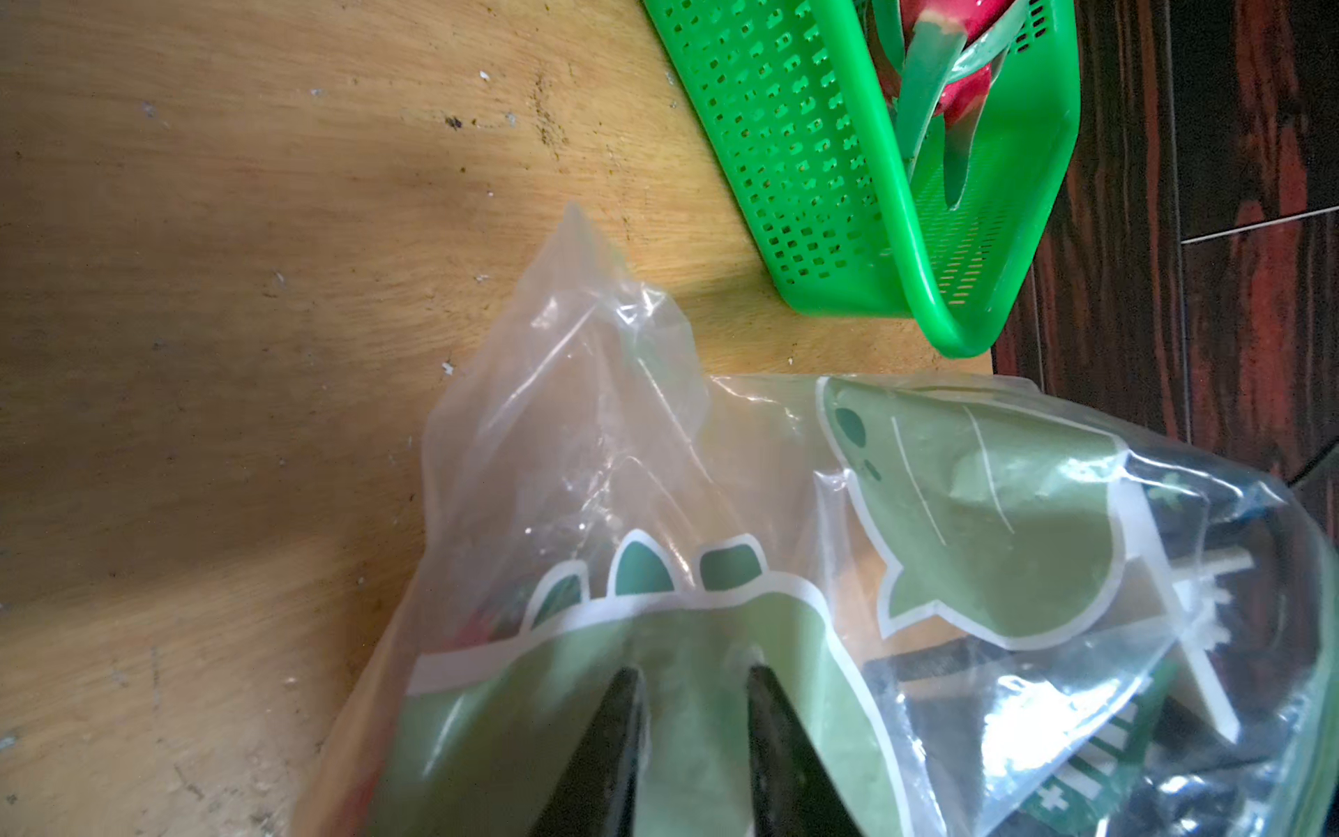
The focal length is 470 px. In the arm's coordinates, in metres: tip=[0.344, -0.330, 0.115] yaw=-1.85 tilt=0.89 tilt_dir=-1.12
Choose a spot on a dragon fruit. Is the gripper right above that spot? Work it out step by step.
Dragon fruit: pixel (941, 59)
Where the gripper would land: (501, 592)
Gap right in the image ≈ 0.217 m
Gap up in the image ≈ 0.262 m
Image right, in the arm's axes = (cos(yaw), sin(yaw)) = (cos(-1.85), sin(-1.85)) = (-0.276, -0.961)
Image up, in the arm's axes = (-sin(yaw), cos(yaw)) = (0.961, -0.276)
Move = gap right · image right + gap up · image up = 0.217 · (-0.276, -0.961) + 0.262 · (0.961, -0.276) = (0.192, -0.281) m
Target = tip + move = (0.344, -0.330) + (0.192, -0.281) = (0.536, -0.611) m
Length of the move = √(0.192² + (-0.281)²) = 0.340 m
Lined up (within 0.02 m)? 0.340 ≥ 0.02, so no
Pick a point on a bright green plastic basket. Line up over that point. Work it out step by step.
Bright green plastic basket: pixel (867, 248)
Where the gripper would land: (501, 592)
Gap right in the image ≈ 0.121 m
Gap up in the image ≈ 0.127 m
Image right, in the arm's axes = (cos(yaw), sin(yaw)) = (cos(-1.85), sin(-1.85)) = (-0.276, -0.961)
Image up, in the arm's axes = (-sin(yaw), cos(yaw)) = (0.961, -0.276)
Move = gap right · image right + gap up · image up = 0.121 · (-0.276, -0.961) + 0.127 · (0.961, -0.276) = (0.089, -0.151) m
Target = tip + move = (0.344, -0.330) + (0.089, -0.151) = (0.433, -0.481) m
Length of the move = √(0.089² + (-0.151)²) = 0.175 m
Already lined up (within 0.02 m)? 0.175 ≥ 0.02, so no
